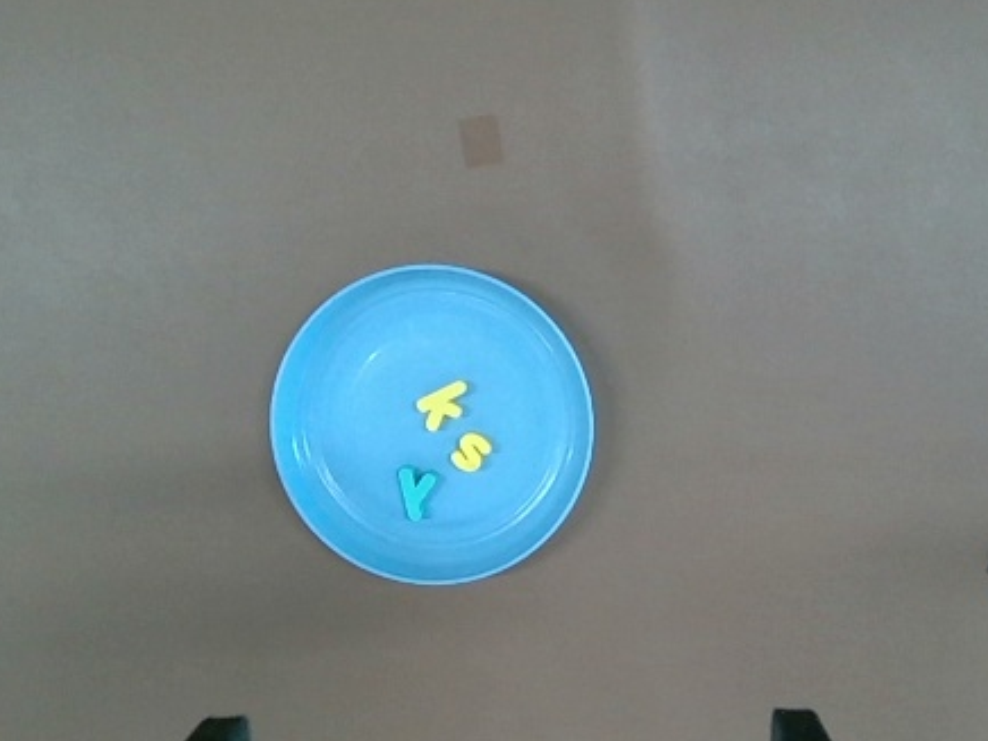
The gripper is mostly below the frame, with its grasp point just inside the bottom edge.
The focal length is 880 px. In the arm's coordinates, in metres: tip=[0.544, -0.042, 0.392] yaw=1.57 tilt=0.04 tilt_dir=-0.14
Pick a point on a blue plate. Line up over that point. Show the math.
Blue plate: at (522, 411)
Going straight down, the gripper lands at: (559, 416)
Gap right in the image ≈ -0.023 m
Gap up in the image ≈ 0.003 m
Image right, in the arm's axes = (cos(yaw), sin(yaw)) = (cos(1.57), sin(1.57)) = (0.001, 1.000)
Image up, in the arm's axes = (-sin(yaw), cos(yaw)) = (-1.000, 0.001)
Move = gap right × image right + gap up × image up = -0.023 × (0.001, 1.000) + 0.003 × (-1.000, 0.001) = (-0.003, -0.023) m
New position = tip + move = (0.544, -0.042) + (-0.003, -0.023) = (0.541, -0.065) m
Length of the move = √((-0.003)² + (-0.023)²) = 0.023 m
Lined up before the move (within 0.02 m)? 0.023 ≥ 0.02, so no
